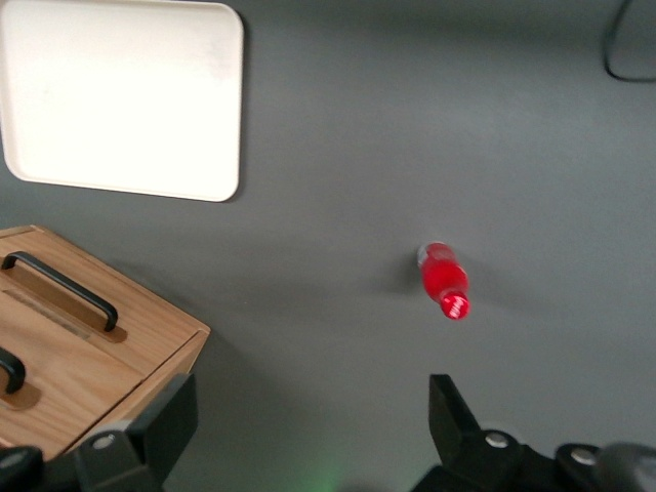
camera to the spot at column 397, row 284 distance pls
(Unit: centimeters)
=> 60.2 centimeters.
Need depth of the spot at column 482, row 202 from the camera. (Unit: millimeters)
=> 559 millimeters.
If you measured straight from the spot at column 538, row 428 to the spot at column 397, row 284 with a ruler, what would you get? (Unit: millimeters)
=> 335 millimeters.
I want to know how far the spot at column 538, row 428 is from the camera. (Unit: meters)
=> 0.632 meters.
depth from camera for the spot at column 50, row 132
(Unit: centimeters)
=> 60.8 centimeters.
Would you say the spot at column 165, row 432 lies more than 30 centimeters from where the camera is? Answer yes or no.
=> No.
